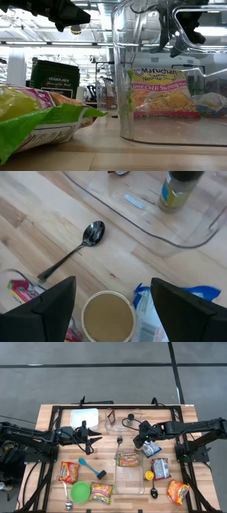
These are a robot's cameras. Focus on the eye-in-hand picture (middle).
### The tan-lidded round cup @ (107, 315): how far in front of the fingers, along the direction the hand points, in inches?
1.4 inches

